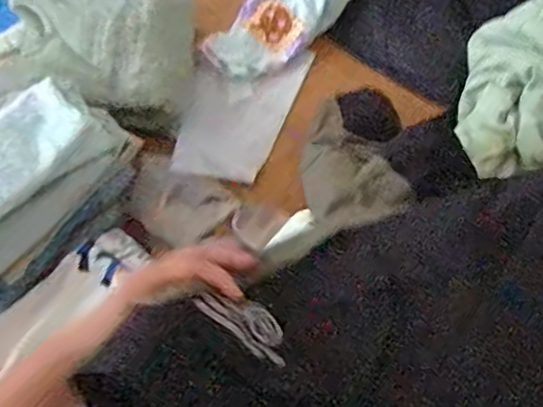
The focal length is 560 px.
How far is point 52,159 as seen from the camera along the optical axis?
78.1cm

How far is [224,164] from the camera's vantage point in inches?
38.36

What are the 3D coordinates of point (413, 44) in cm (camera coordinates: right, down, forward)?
(25.5, -28.5, 96.9)

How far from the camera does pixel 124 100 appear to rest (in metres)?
0.909

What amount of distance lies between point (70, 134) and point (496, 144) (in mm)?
553

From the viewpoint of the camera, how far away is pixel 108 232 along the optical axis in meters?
0.856

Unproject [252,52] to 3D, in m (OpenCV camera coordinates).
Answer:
(-0.024, -0.261, 1.001)

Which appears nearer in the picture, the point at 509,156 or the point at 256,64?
the point at 509,156

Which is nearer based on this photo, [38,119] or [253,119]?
[38,119]

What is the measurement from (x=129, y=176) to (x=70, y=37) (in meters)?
0.258

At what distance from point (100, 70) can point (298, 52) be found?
1.012ft

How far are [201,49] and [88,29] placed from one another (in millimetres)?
163

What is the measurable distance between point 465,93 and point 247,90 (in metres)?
0.377

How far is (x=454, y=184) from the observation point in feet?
1.924

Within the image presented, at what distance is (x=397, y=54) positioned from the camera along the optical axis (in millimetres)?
976

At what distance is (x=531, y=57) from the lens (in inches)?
28.62

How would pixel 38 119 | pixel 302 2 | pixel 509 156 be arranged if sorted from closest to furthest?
1. pixel 509 156
2. pixel 38 119
3. pixel 302 2

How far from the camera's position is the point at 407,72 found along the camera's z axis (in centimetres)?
97.7

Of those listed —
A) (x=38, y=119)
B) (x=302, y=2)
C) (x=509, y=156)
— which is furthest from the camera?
(x=302, y=2)

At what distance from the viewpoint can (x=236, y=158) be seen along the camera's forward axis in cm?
98.4

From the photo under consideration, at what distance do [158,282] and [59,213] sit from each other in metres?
0.392

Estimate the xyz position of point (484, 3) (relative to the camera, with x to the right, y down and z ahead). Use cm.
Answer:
(38.8, -36.8, 95.9)
